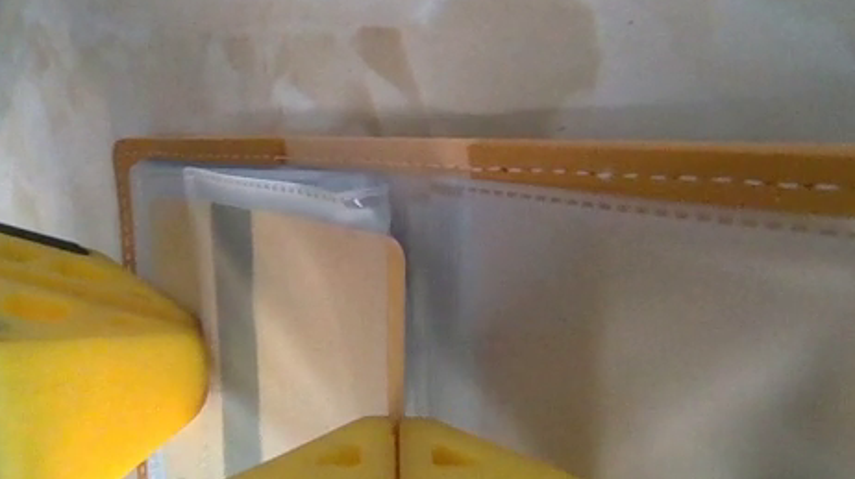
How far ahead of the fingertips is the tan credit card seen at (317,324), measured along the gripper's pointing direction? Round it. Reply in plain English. The approach-axis offset between the TCP and the tan credit card seen at (317,324) is 2 centimetres.
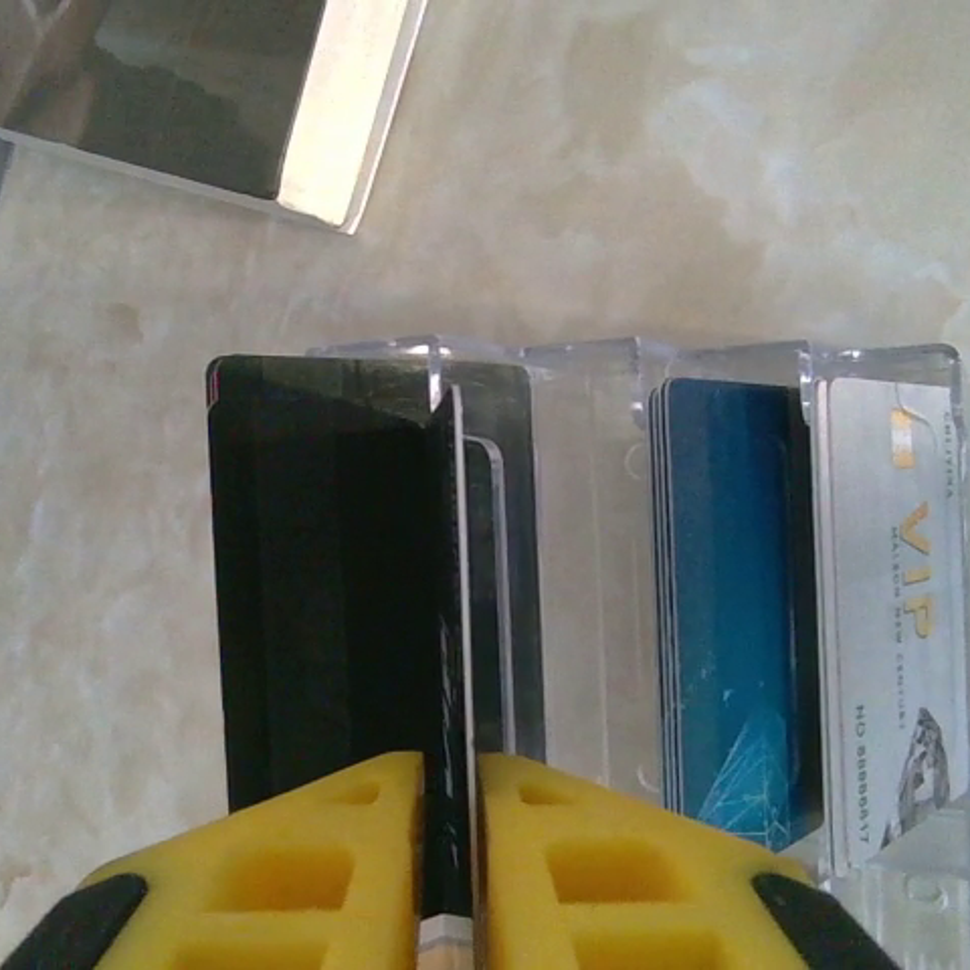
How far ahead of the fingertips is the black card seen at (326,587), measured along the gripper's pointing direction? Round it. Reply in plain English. The approach-axis offset between the TCP and the black card seen at (326,587) is 3 centimetres.
